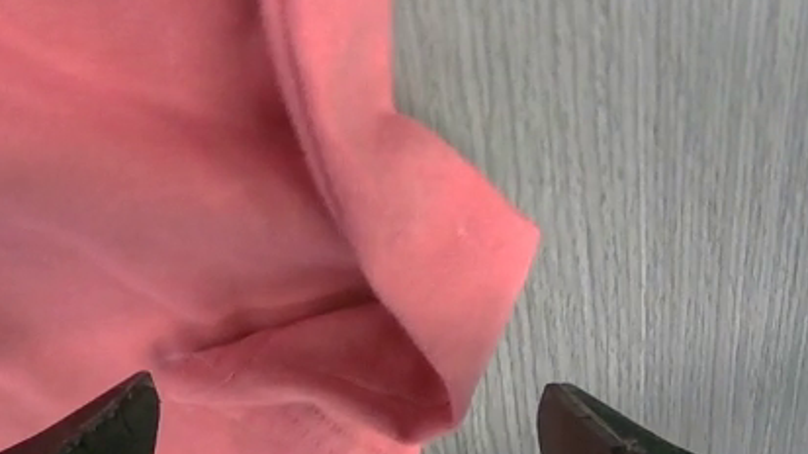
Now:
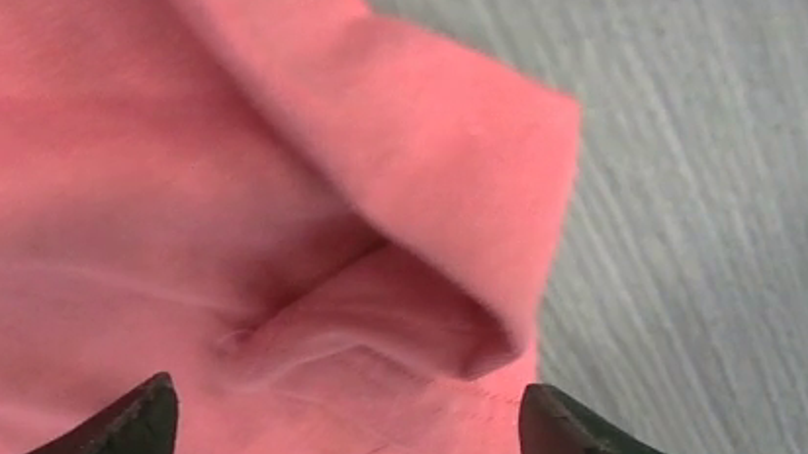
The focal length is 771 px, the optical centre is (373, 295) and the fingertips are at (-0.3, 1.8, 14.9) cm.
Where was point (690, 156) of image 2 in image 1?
[594, 301]
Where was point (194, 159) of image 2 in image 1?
[227, 183]
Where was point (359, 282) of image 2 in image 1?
[318, 332]
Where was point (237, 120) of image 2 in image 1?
[270, 163]
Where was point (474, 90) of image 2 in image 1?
[469, 200]
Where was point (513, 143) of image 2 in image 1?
[487, 250]
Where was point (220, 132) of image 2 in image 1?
[254, 167]
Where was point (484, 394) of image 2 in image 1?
[377, 452]
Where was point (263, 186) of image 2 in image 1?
[275, 226]
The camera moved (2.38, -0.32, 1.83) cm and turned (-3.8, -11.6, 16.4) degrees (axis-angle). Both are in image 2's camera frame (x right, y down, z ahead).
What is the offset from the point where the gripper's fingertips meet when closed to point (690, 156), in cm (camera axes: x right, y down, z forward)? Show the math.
Same point in image 1: (594, 301)
Lens distortion: small
Corrected for the turn = (594, 301) rotated by (3.8, 11.6, -16.4) degrees = (759, 157)
Disparity in x = 759 - 690 = 69 px
Pixels from centre = 759 - 373 = 386 px
Depth = (focal length * move right - pixels from centre * move ahead) / disparity = (771 * 2.38 - 386 * 1.83) / 69 = (1834.98 - 706.38) / 69 = 1128.6 / 69 = 16.4 cm
Right of the camera = (x - centre x) * depth / focal length = (690 - 373) * 16.4 / 771 = 6.7 cm
Down from the camera = (y - centre y) * depth / focal length = (156 - 295) * 16.4 / 771 = -3.0 cm
Offset = (right, down, depth) - fingertips = (6.7, -3.0, 16.4) - (-0.3, 1.8, 14.9) = (7.0, -4.8, 1.5) cm
Would the fingertips close on that exact spot? no
